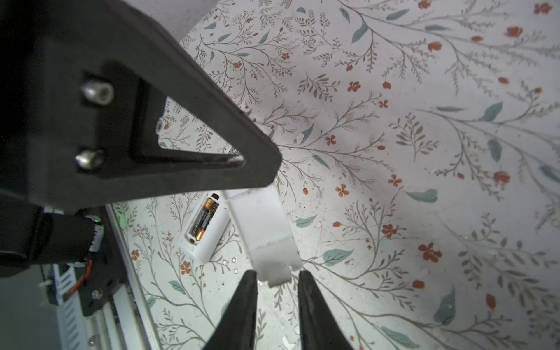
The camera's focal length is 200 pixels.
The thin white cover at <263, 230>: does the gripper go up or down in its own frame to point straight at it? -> up
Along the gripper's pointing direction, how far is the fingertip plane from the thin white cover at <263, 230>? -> 0.4 in
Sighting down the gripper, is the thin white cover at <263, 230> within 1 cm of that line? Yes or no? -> no
